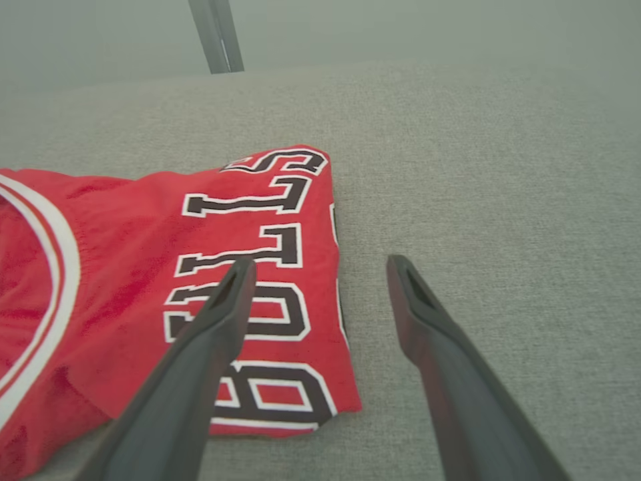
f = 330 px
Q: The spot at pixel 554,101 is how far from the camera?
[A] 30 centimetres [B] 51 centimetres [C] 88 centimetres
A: A
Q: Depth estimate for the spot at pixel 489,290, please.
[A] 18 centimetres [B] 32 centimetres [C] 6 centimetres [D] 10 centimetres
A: A
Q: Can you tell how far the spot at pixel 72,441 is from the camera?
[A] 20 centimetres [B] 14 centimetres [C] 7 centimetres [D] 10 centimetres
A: B
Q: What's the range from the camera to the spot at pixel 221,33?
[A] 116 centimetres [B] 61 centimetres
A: B
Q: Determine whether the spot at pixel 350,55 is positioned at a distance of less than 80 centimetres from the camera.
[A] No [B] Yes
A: B
